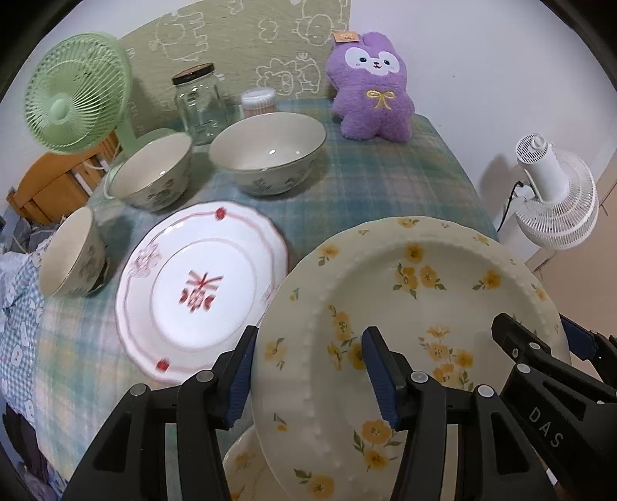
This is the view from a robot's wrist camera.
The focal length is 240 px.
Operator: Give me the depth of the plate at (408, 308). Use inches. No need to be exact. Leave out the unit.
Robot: 5
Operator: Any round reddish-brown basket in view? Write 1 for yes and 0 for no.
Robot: 0
